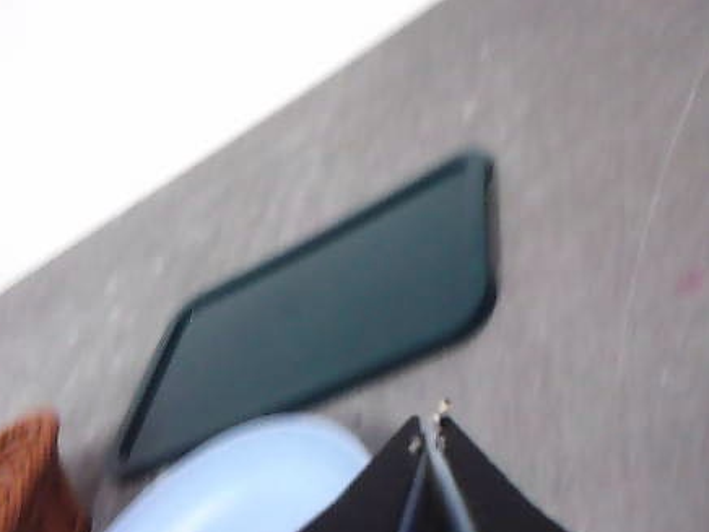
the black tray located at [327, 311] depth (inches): 16
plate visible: 1
